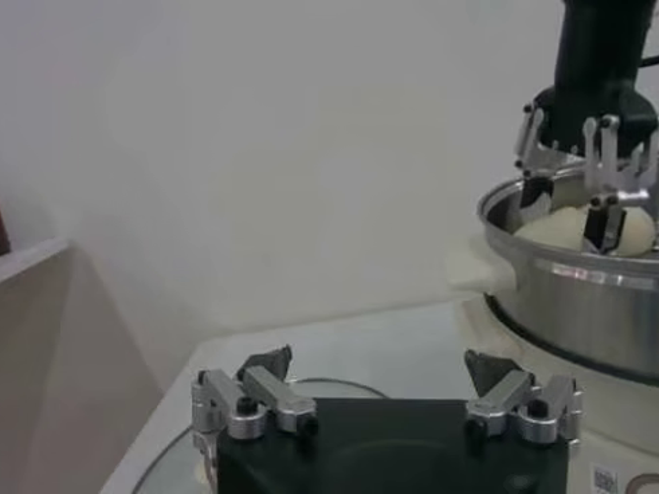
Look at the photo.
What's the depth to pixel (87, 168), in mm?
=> Somewhere near 675 millimeters.
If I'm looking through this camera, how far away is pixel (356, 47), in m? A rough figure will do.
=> Maybe 0.58 meters.
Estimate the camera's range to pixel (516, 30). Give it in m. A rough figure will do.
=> 0.55 meters from the camera.
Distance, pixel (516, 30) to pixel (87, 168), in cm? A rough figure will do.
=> Around 63 centimeters, point to point.
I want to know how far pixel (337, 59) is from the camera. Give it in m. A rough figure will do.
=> Pixel (337, 59) sits about 0.59 meters away.
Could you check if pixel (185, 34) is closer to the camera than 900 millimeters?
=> Yes
